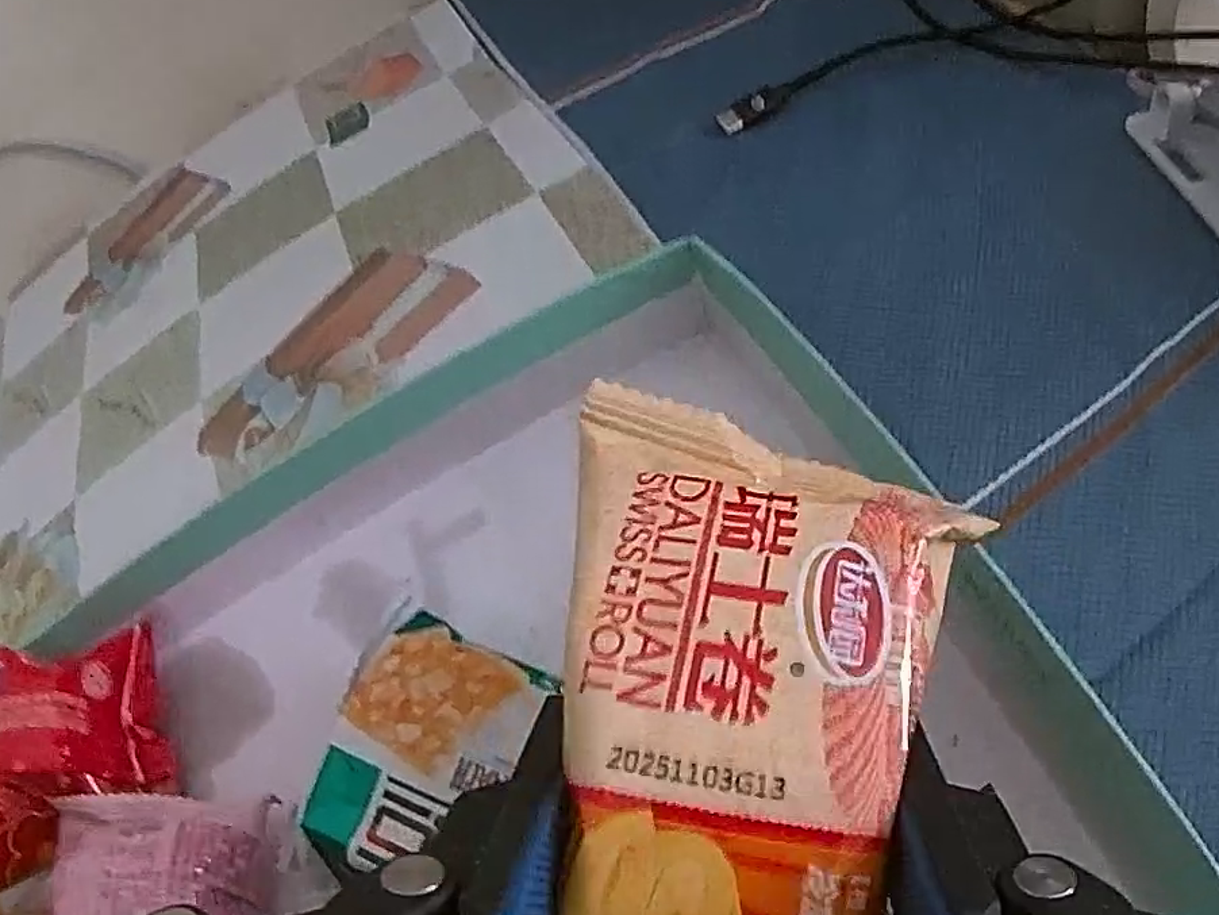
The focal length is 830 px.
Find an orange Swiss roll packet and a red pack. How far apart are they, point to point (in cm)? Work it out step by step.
Orange Swiss roll packet: pixel (758, 599), depth ≈ 10.3 cm
Red pack: pixel (30, 733), depth ≈ 14.4 cm
Gap in the image plane ≈ 17.6 cm
Depth gap = 14.4 − 10.3 = 4.1 cm
Total distance = √(gap in the image plane² + depth gap²) = √(17.6² + 4.1²) = 18.1 cm
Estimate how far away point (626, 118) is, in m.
0.278
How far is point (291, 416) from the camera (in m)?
0.232
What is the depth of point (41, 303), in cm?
31.3
